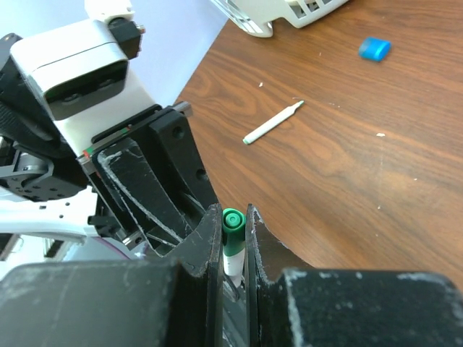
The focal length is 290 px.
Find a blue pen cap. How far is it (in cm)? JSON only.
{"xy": [373, 48], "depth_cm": 35.8}
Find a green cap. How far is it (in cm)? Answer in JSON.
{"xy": [234, 220], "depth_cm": 12.5}
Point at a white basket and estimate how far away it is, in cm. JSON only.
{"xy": [253, 14], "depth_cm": 44.5}
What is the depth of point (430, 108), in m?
0.309
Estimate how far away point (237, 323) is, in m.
0.375
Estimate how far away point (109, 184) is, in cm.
17.1
